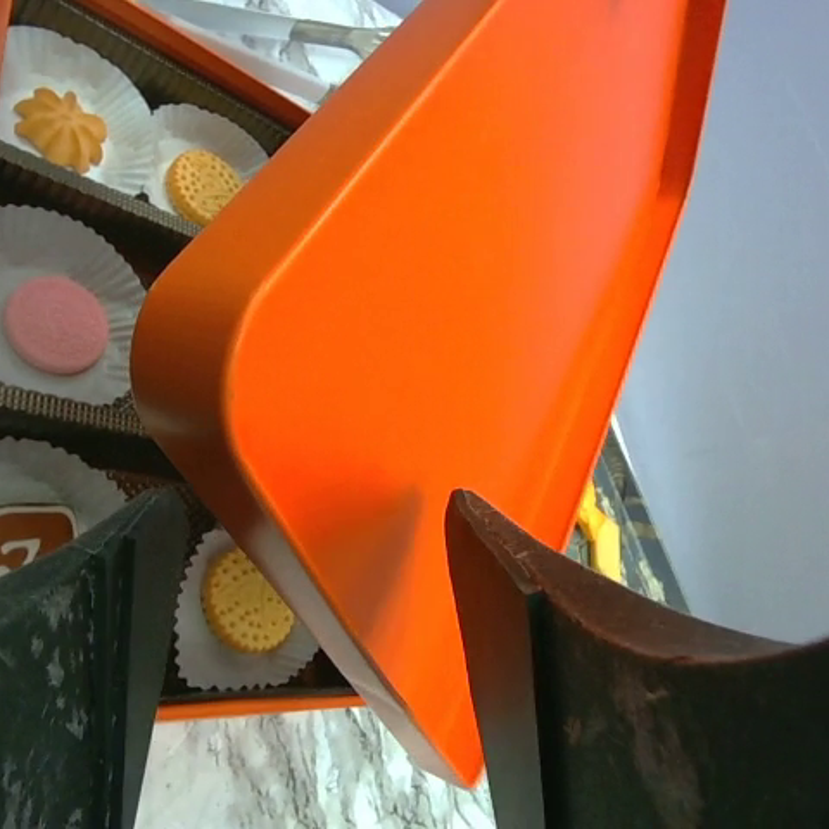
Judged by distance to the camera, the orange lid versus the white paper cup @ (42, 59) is closer.
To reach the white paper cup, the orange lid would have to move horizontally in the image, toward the left.
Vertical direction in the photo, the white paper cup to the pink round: down.
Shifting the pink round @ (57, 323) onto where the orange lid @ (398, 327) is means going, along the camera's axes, 13 centimetres right, 2 centimetres down and 15 centimetres back.
